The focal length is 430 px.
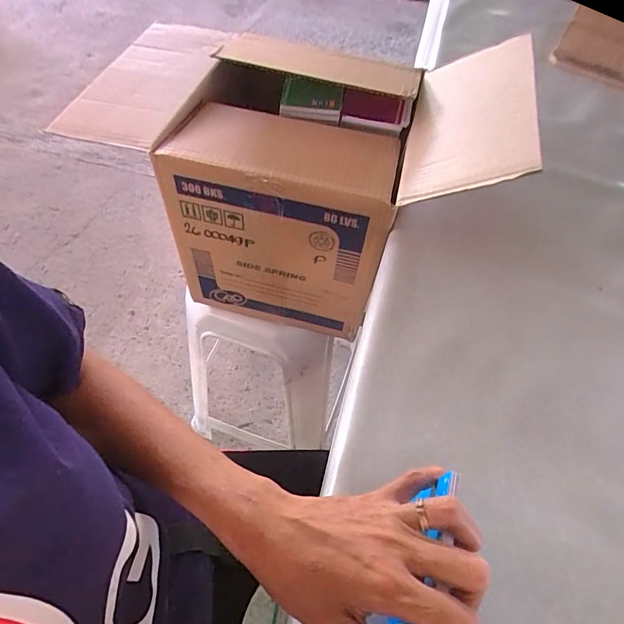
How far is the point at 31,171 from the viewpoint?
59.91 inches

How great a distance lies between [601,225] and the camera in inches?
19.33

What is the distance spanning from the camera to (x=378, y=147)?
523 millimetres

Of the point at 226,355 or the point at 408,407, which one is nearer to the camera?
the point at 408,407

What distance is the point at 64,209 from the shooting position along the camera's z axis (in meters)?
1.468

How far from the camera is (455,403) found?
1.230 ft

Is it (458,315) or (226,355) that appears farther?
(226,355)

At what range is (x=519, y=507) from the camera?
1.094ft

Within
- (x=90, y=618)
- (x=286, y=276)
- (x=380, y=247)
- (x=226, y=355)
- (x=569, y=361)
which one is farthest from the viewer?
(x=226, y=355)

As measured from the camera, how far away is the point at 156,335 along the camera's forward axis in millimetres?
1258

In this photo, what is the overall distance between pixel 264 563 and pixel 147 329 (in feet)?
3.639

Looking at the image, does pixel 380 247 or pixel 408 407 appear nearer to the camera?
pixel 408 407

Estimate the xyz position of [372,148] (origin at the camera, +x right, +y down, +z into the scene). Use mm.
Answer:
(73, -197, 523)

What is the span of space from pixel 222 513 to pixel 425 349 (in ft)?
0.749

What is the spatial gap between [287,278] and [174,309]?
0.793 meters

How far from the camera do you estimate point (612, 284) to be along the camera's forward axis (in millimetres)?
458

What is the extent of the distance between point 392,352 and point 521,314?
0.137 meters

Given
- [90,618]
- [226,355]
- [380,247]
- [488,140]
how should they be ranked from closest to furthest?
[90,618], [488,140], [380,247], [226,355]

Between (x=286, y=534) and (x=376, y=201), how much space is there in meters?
0.333

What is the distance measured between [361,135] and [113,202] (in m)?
1.204

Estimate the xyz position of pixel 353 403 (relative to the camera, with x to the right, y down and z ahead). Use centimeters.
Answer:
(3.6, 7.9, 37.4)

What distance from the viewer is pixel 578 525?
1.078 feet

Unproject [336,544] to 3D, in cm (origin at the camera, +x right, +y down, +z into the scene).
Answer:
(1.4, 13.2, 24.6)
